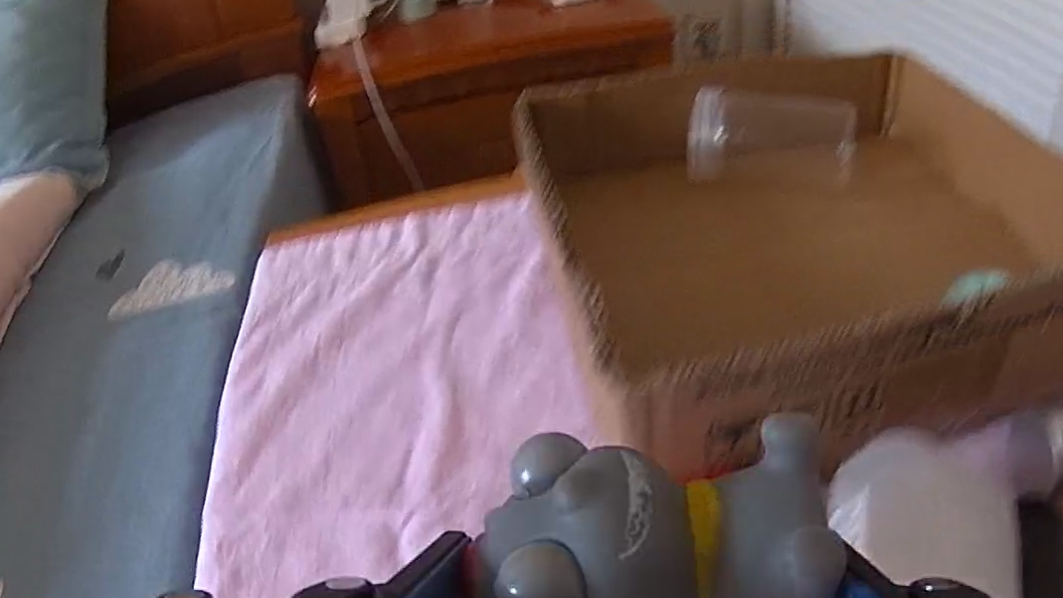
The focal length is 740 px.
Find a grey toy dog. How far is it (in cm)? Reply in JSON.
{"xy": [605, 566], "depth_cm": 11.4}
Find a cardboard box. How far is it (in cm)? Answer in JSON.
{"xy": [732, 301], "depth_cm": 34.2}
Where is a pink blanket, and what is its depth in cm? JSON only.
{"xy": [401, 351], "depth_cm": 35.2}
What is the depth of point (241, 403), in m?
0.331
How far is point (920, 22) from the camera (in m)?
0.902
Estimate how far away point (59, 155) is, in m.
0.650
